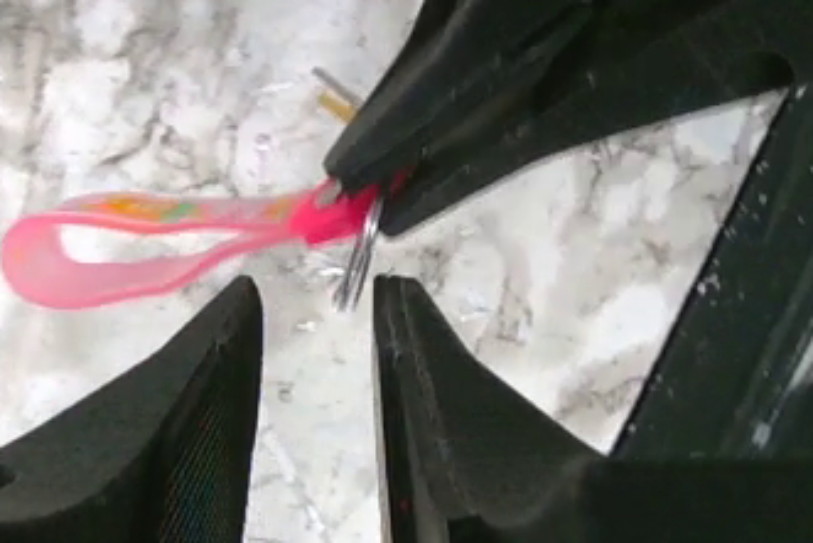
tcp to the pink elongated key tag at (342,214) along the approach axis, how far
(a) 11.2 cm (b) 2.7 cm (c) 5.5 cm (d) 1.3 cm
(b)

